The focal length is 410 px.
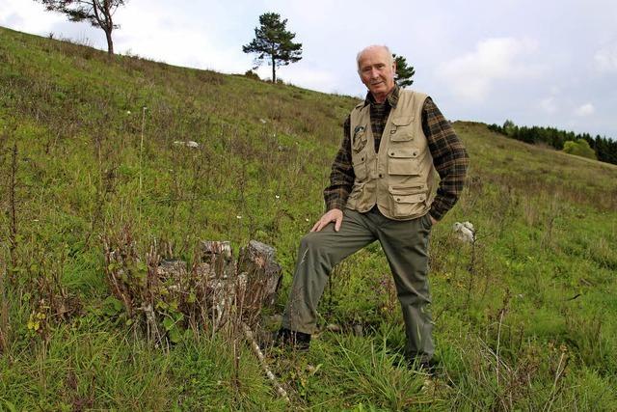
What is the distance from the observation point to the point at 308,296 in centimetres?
267

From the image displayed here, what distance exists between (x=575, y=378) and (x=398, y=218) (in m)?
1.75

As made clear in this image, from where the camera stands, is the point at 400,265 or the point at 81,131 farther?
the point at 81,131

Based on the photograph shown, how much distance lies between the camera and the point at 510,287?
16.8ft

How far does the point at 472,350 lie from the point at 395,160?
138cm

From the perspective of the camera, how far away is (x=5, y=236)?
319 centimetres

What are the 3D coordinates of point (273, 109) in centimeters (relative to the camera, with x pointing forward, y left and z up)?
(1567, 134, 368)

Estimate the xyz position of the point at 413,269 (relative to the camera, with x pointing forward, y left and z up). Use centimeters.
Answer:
(289, -74, -45)

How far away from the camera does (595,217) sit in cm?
999

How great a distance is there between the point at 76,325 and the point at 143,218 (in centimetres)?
198

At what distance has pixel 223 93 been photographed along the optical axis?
16.5 metres

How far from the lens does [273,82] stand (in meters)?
28.0

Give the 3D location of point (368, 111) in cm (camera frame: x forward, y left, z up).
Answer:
(298, -44, 69)

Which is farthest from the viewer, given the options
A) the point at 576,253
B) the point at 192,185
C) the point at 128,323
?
the point at 576,253

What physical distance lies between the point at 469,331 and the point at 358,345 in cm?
126

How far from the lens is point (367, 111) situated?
2982 mm

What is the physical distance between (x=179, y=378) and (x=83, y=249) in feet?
5.69

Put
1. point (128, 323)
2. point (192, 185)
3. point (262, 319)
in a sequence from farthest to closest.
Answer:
point (192, 185) → point (262, 319) → point (128, 323)

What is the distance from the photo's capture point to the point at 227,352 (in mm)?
2441

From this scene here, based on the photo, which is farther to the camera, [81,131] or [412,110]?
[81,131]

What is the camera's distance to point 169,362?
7.77 ft

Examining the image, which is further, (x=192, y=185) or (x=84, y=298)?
(x=192, y=185)

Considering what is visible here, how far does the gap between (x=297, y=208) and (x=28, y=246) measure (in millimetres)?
3444
